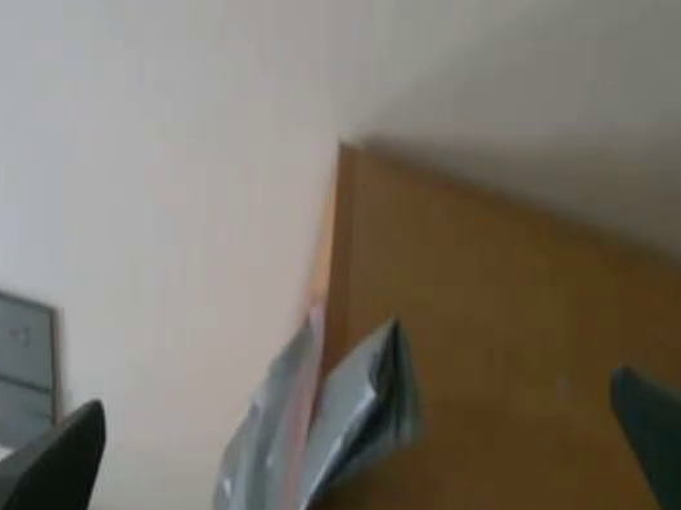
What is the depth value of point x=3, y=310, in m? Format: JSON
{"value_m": 0.614}
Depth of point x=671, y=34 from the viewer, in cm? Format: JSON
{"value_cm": 46.9}
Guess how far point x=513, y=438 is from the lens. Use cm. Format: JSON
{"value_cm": 35.7}
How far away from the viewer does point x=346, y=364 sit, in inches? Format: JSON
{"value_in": 12.1}
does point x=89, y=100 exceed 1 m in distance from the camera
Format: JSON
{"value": false}
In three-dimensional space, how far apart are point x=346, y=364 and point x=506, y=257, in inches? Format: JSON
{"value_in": 8.3}
